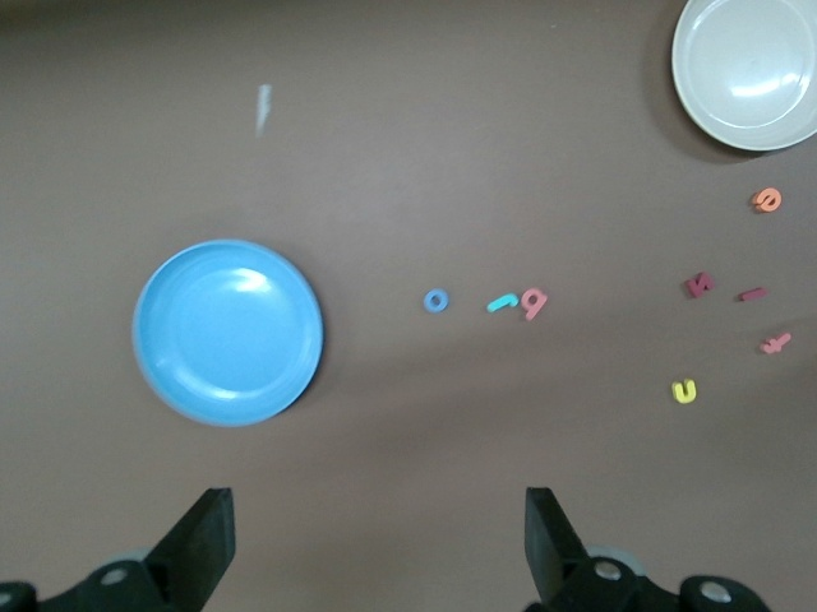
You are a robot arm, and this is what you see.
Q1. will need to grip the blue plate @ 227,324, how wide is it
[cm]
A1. Approx. 19.8 cm

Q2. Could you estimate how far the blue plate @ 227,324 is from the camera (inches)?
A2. Approx. 21.3 in

